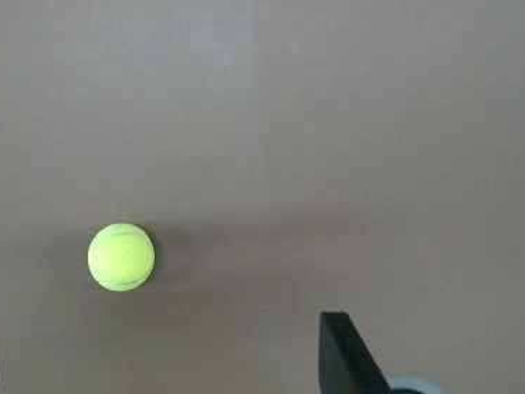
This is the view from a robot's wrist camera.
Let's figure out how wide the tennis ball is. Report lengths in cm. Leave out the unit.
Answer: 6.2
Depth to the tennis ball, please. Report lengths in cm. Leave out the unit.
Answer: 52.2
